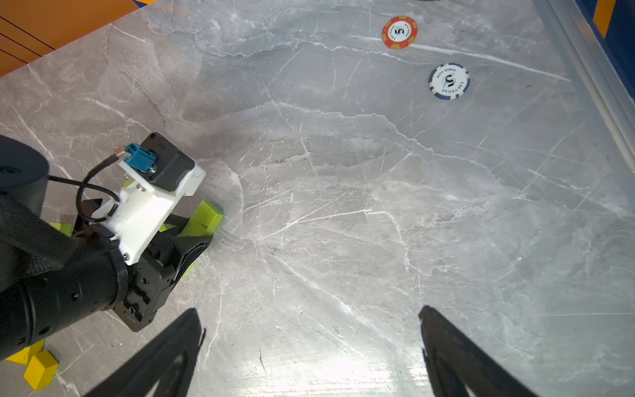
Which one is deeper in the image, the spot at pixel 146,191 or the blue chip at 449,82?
blue chip at 449,82
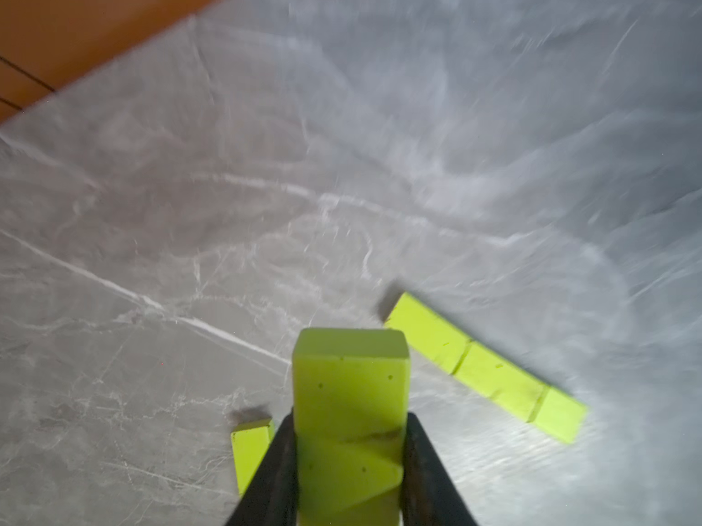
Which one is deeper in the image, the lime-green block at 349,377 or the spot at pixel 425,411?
spot at pixel 425,411
